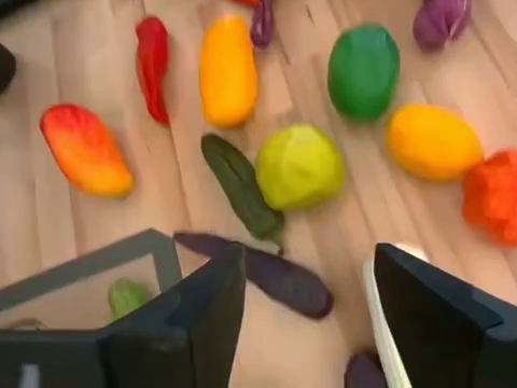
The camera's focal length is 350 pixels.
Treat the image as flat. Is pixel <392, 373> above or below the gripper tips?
Below
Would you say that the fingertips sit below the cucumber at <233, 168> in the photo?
Yes
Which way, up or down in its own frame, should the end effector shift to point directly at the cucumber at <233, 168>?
Down
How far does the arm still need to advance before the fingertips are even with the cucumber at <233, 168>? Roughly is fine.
22 cm
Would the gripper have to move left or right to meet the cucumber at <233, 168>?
Left
